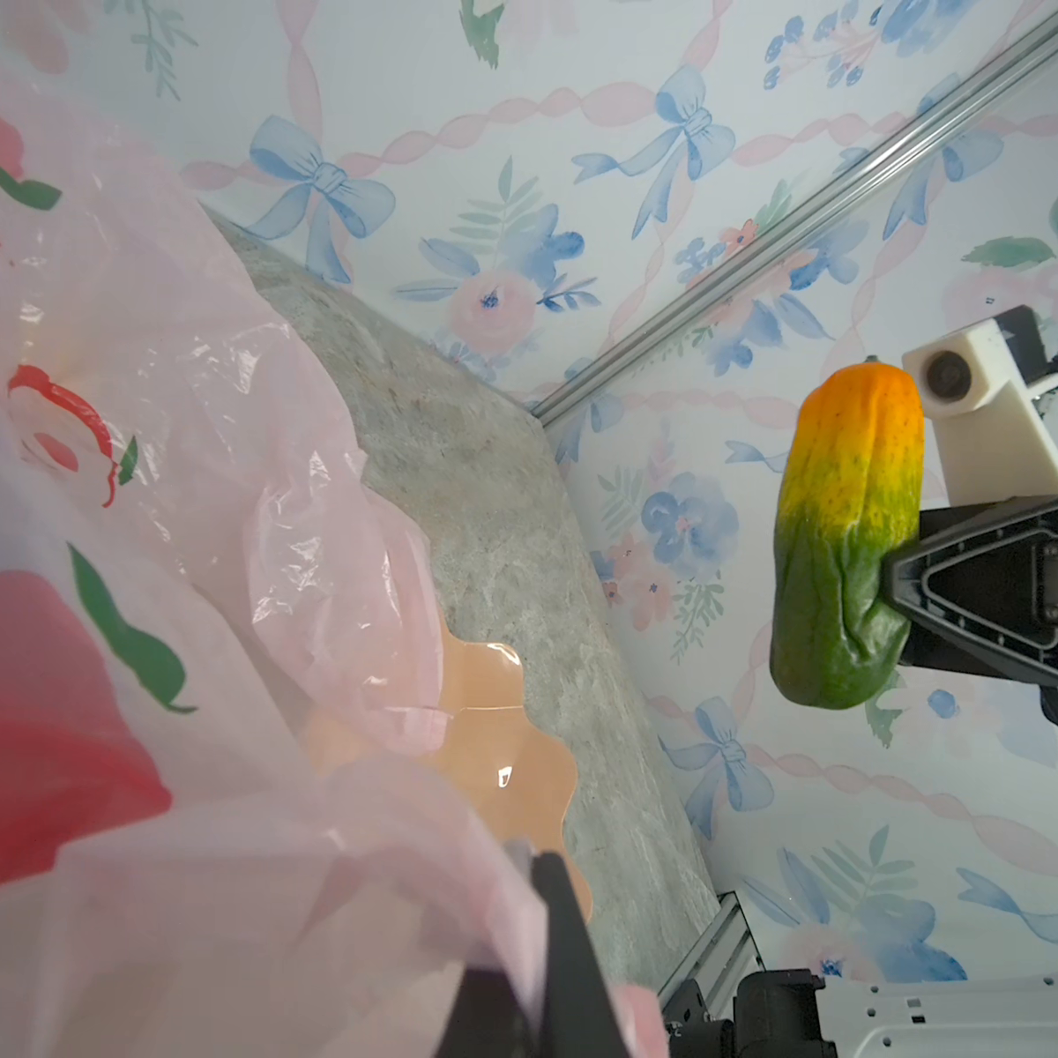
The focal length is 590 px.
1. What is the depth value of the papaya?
about 21.3 centimeters
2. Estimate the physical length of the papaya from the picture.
about 12.4 centimeters
